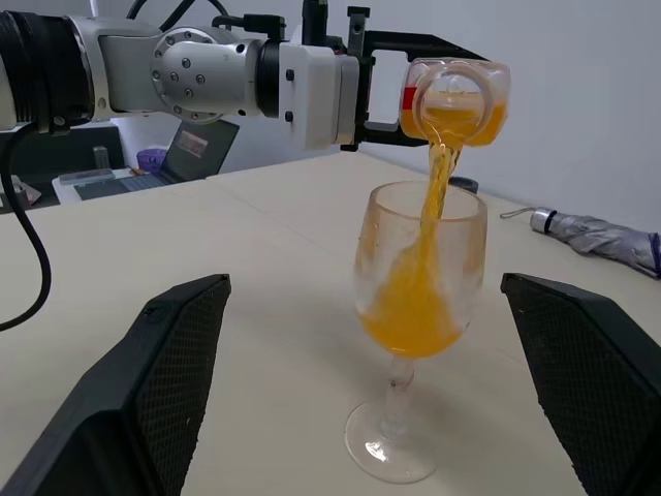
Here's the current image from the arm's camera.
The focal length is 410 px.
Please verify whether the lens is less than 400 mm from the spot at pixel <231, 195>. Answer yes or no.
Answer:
no
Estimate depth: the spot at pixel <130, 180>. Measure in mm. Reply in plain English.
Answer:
It's about 1045 mm away.
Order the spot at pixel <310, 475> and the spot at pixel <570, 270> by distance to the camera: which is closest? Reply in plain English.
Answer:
The spot at pixel <310, 475> is nearer.
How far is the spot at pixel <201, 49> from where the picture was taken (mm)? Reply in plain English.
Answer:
Looks like 232 mm.
